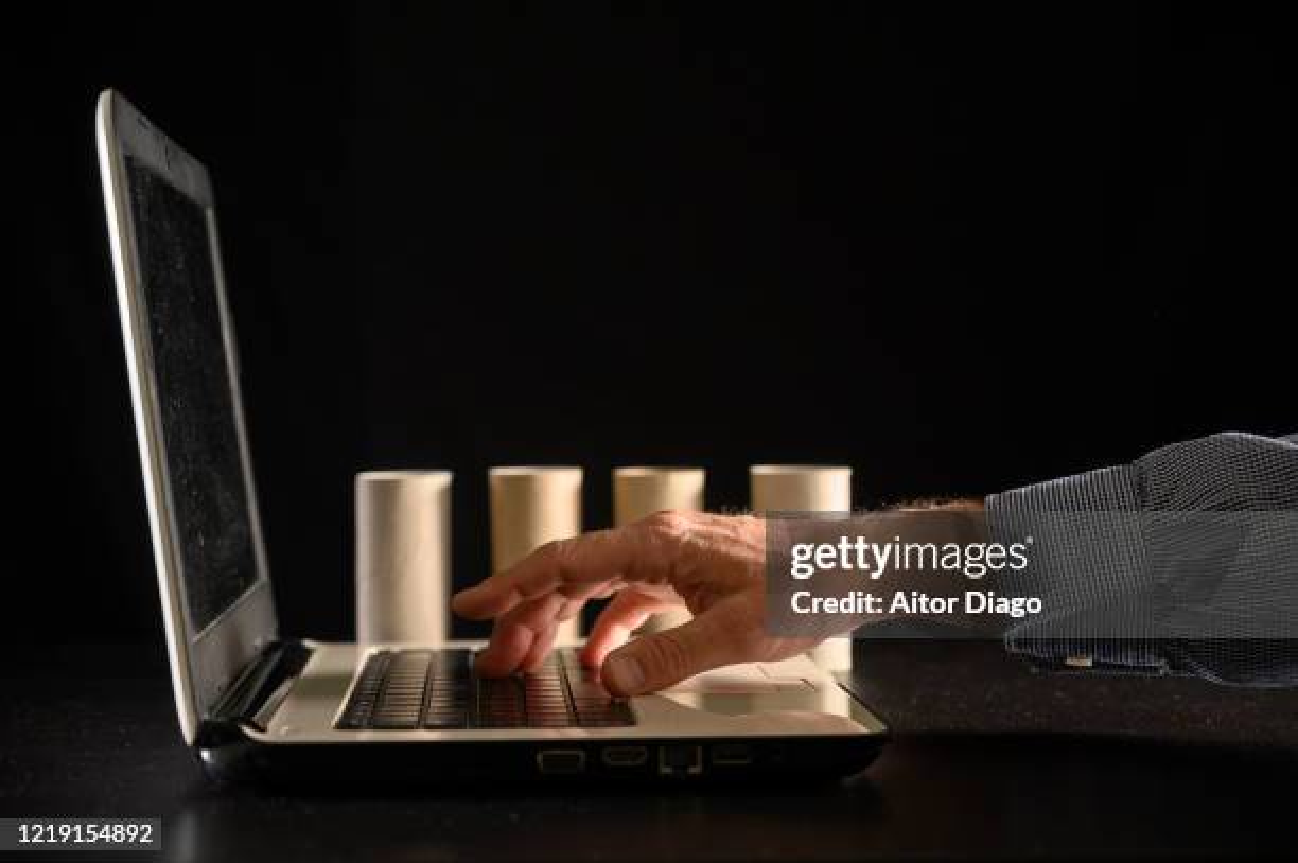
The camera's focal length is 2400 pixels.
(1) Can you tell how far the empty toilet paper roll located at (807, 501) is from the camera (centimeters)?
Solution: 109.9cm
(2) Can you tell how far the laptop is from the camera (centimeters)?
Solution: 94.7cm
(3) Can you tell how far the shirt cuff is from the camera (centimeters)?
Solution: 93.3cm
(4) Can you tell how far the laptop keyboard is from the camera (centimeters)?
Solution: 91.4cm
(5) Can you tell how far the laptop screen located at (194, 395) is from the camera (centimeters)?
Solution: 95.9cm
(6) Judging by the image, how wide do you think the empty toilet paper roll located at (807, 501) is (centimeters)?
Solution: 4.4cm
